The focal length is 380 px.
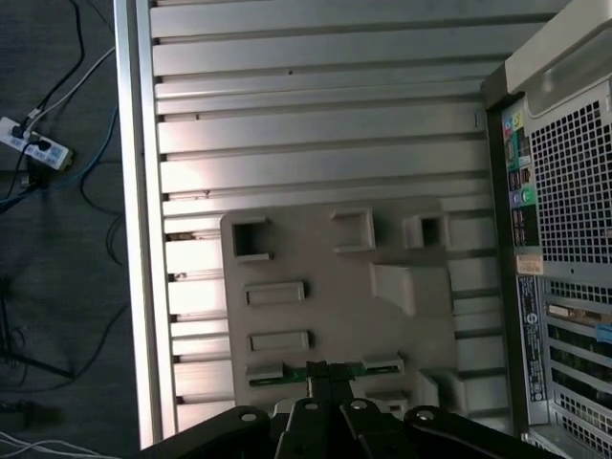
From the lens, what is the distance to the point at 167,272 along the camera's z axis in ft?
1.22

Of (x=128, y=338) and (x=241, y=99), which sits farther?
(x=128, y=338)

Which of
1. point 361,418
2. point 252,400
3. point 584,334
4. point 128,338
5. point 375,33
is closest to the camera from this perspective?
point 361,418

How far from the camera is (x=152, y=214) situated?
0.37 m

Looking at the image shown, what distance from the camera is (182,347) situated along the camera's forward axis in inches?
14.50

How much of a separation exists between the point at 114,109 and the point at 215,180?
1.05m

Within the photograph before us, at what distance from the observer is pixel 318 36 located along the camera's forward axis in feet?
1.25

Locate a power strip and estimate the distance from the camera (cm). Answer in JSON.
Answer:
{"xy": [34, 148], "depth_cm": 116.0}

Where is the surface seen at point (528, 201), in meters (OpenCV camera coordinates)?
(0.199, -0.030, 0.334)

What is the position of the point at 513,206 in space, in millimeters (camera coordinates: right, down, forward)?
(198, -28, 357)

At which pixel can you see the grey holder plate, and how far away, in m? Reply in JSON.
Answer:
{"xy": [316, 259], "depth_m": 0.367}

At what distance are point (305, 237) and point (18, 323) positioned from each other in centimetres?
123.7

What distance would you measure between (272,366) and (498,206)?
0.27m

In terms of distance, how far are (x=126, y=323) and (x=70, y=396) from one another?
28.4 centimetres

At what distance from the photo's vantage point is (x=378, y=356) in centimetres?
36.0

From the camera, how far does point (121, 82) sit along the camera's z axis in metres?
0.38

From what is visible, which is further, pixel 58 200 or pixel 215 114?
pixel 58 200

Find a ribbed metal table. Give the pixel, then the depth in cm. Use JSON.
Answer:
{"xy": [316, 95], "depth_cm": 38.1}

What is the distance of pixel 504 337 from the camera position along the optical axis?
36.3 cm

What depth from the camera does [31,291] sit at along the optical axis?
3.868ft
